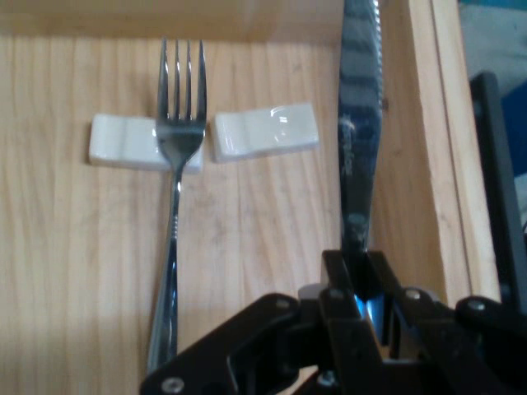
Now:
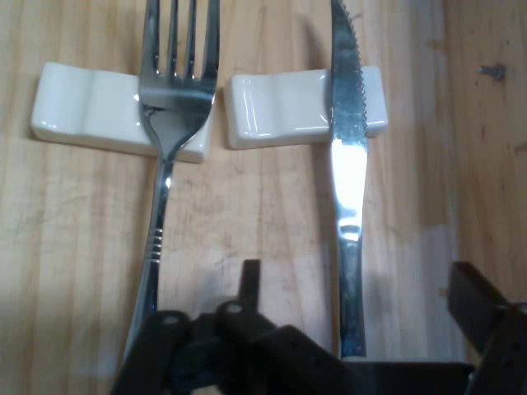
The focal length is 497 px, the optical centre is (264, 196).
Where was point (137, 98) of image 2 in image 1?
[155, 133]
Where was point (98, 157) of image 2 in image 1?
[131, 174]
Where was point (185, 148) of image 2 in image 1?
[188, 164]
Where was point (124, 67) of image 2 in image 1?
[144, 113]
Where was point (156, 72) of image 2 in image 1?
[167, 115]
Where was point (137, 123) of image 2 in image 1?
[156, 150]
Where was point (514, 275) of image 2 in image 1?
[399, 232]
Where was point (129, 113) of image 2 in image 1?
[151, 144]
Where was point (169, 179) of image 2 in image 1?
[179, 185]
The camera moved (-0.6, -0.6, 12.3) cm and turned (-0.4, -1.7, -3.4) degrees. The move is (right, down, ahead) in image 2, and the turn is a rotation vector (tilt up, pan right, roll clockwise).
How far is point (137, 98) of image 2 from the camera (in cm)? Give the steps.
Match in image 1: (155, 133)
Lens distortion: small
Corrected for the turn = (155, 133) rotated by (0.4, 1.7, 3.4) degrees = (174, 124)
Shift in x = 174 - 137 = 37 px
Pixels from centre = 174 - 264 = -90 px
Depth = (focal length * move right - pixels from centre * move ahead) / shift = (497 * (-0.6) - (-90) * 12.3) / 37 = (-298.2 - (-1107)) / 37 = 808.8 / 37 = 21.9 cm
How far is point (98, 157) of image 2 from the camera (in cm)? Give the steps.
Match in image 1: (131, 174)
Lens distortion: small
Corrected for the turn = (131, 174) rotated by (0.4, 1.7, 3.4) degrees = (148, 163)
Shift in x = 148 - 98 = 50 px
Pixels from centre = 148 - 264 = -116 px
Depth = (focal length * move right - pixels from centre * move ahead) / shift = (497 * (-0.6) - (-116) * 12.3) / 50 = (-298.2 - (-1426.8)) / 50 = 1128.6 / 50 = 22.6 cm
